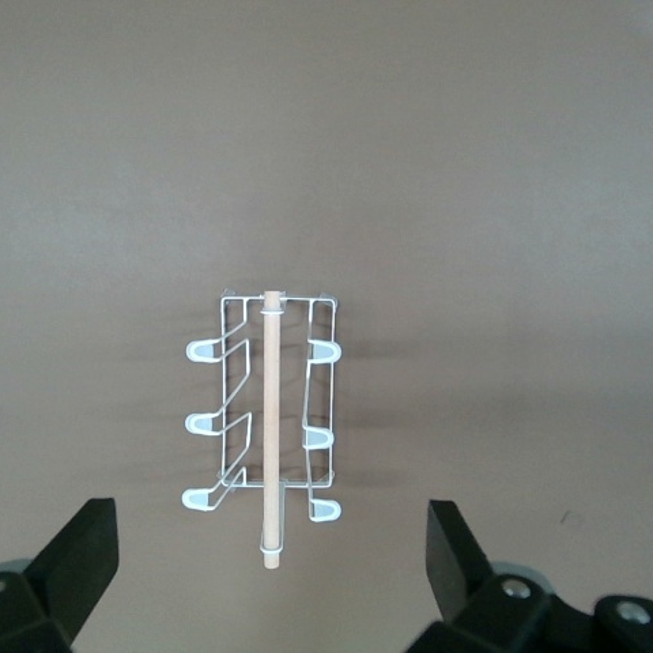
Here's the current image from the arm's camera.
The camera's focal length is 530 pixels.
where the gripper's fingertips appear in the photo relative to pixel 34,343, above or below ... below
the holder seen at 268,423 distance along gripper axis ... 0.291 meters
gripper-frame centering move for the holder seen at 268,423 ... left: 0.022 meters, then down: 0.043 meters
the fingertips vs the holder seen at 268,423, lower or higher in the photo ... lower
